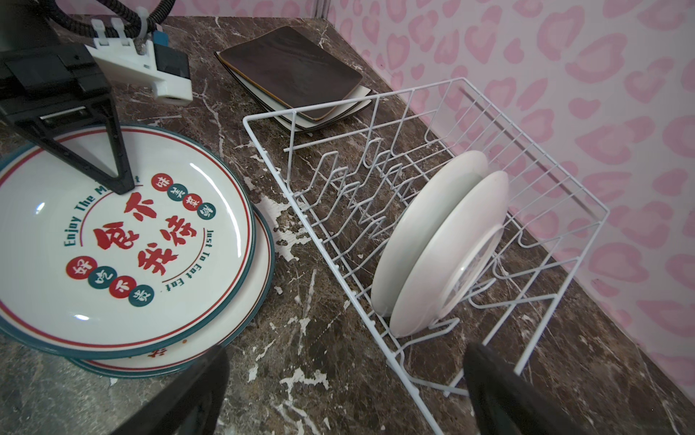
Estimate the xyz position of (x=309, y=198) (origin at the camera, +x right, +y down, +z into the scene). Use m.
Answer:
(-0.055, -0.029, 0.371)

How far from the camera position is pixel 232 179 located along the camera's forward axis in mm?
277

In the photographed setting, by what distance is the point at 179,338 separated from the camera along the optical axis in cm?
21.3

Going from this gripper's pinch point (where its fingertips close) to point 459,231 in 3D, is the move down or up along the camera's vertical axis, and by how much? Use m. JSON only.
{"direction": "up", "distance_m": 0.040}

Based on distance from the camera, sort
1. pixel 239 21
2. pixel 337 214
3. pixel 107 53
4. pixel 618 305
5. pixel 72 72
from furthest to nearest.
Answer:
pixel 239 21 > pixel 618 305 > pixel 337 214 > pixel 107 53 > pixel 72 72

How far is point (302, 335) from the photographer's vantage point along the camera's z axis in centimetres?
27.5

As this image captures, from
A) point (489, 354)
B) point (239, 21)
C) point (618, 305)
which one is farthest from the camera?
point (239, 21)

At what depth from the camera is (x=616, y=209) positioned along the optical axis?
412 millimetres

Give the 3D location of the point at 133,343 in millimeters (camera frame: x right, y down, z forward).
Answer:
(-173, 96, 198)

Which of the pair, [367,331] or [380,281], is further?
[367,331]

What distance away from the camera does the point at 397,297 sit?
0.711ft

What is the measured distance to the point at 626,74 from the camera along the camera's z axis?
13.98 inches

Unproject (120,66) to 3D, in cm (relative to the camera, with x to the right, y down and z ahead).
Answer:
(-20.2, -12.7, 21.8)

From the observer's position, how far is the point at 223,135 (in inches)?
14.97

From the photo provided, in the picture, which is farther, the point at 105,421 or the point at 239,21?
the point at 239,21

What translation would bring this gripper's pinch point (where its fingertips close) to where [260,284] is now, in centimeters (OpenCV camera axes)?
(-9.2, 1.7, 17.3)

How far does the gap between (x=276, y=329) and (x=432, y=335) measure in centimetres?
19.7

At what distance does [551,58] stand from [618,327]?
1.505ft

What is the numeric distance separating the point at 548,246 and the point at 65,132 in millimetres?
715

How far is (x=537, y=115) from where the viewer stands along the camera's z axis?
447 millimetres

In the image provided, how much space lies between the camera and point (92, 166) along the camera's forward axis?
20.7cm

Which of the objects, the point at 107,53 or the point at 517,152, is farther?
the point at 517,152

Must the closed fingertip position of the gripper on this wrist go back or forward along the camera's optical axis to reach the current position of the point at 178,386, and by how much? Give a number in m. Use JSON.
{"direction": "back", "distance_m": 0.022}

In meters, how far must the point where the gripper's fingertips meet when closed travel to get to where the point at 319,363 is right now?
0.20

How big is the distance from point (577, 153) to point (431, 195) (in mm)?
414

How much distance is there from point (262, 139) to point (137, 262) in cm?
24.5

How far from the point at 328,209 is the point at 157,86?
0.23 metres
